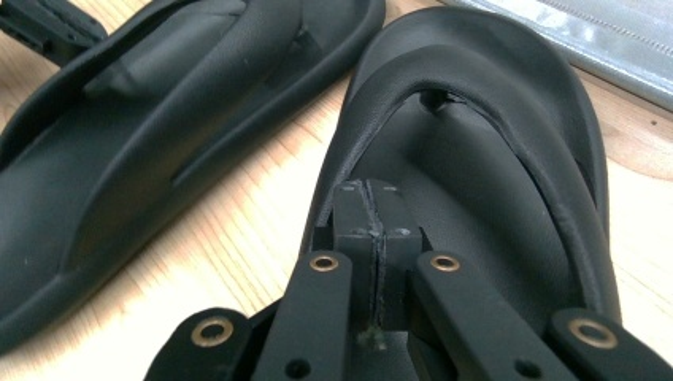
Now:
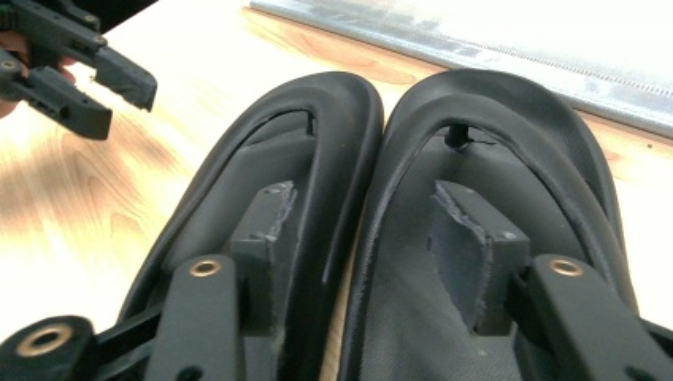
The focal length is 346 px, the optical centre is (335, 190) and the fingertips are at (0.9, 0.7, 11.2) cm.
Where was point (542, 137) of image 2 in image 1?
[532, 106]
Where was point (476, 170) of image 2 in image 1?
[453, 137]
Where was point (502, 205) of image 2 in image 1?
[478, 181]
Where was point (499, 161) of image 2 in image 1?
[479, 127]
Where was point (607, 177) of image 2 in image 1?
[600, 158]
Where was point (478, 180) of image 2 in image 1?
[454, 149]
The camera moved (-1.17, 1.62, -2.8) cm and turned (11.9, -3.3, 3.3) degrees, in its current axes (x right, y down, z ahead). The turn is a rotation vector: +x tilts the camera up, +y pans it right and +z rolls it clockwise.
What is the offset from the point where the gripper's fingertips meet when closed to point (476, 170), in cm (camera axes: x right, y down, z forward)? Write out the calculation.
Match in image 1: (453, 137)
Lens distortion: small
Corrected for the turn = (453, 137) rotated by (-11.9, 3.3, -3.3) degrees = (473, 202)
Disparity in y = 202 - 170 = 32 px
Pixels from centre = 202 - 190 = 12 px
Depth = (focal length * move down - pixels from centre * move ahead) / disparity = (346 * 1.62 - 12 * (-2.8)) / 32 = (560.52 - (-33.6)) / 32 = 594.12 / 32 = 18.6 cm
Right of the camera = (x - centre x) * depth / focal length = (476 - 335) * 18.6 / 346 = 7.6 cm
Down from the camera = (y - centre y) * depth / focal length = (170 - 190) * 18.6 / 346 = -1.1 cm
From the fingertips = (right, down, depth) - fingertips = (7.6, -1.1, 18.6) - (0.9, 0.7, 11.2) = (6.7, -1.8, 7.4) cm
Between the fingers? no
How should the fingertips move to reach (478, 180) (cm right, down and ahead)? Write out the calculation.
Match in image 1: (454, 149)
Lens distortion: small
Corrected for the turn = (454, 149) rotated by (-11.9, 3.3, -3.3) degrees = (476, 214)
Disparity in y = 214 - 180 = 34 px
Pixels from centre = 214 - 190 = 24 px
Depth = (focal length * move down - pixels from centre * move ahead) / disparity = (346 * 1.62 - 24 * (-2.8)) / 34 = (560.52 - (-67.2)) / 34 = 627.72 / 34 = 18.5 cm
Right of the camera = (x - centre x) * depth / focal length = (478 - 335) * 18.5 / 346 = 7.6 cm
Down from the camera = (y - centre y) * depth / focal length = (180 - 190) * 18.5 / 346 = -0.5 cm
From the fingertips = (right, down, depth) - fingertips = (7.6, -0.5, 18.5) - (0.9, 0.7, 11.2) = (6.7, -1.2, 7.3) cm
Between the fingers? no
